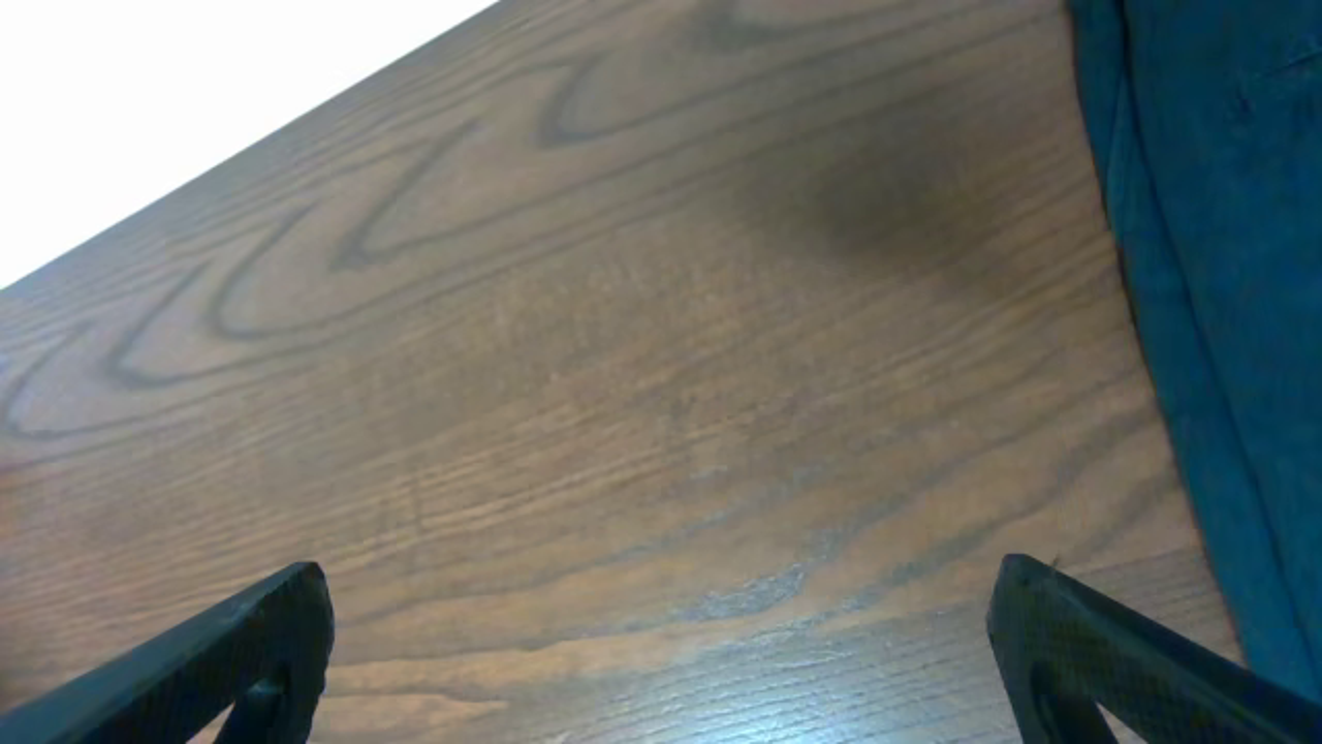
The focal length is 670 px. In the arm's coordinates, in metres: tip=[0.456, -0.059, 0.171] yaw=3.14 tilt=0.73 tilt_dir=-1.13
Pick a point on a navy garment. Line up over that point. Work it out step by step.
Navy garment: at (1201, 69)
Spot straight below the gripper: (819, 555)
Gap right in the image ≈ 0.141 m
Gap up in the image ≈ 0.168 m
Image right, in the arm's axes = (cos(yaw), sin(yaw)) = (cos(3.14), sin(3.14)) = (-1.000, 0.002)
Image up, in the arm's axes = (-sin(yaw), cos(yaw)) = (-0.002, -1.000)
Move = gap right × image right + gap up × image up = 0.141 × (-1.000, 0.002) + 0.168 × (-0.002, -1.000) = (-0.141, -0.168) m
Target = tip + move = (0.456, -0.059) + (-0.141, -0.168) = (0.315, -0.227) m
Length of the move = √((-0.141)² + (-0.168)²) = 0.219 m
Lined up to begin with (within 0.02 m)? 0.219 ≥ 0.02, so no
